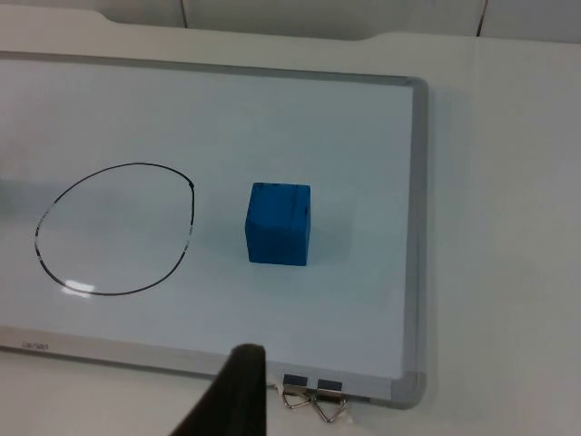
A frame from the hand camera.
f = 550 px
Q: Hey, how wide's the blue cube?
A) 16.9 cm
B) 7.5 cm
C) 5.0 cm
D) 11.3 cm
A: C)
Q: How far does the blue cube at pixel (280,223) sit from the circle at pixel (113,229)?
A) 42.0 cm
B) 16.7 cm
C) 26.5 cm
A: B)
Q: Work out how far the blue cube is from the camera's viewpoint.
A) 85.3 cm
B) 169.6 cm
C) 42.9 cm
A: C)
